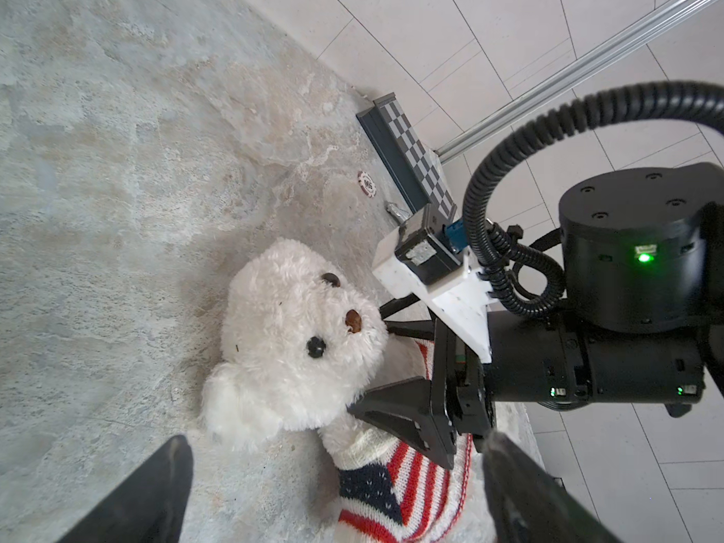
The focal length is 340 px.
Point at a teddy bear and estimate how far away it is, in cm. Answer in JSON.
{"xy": [307, 342], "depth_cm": 22.1}
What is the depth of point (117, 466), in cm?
18.6
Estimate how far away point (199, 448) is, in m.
0.220
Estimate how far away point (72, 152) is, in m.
0.227
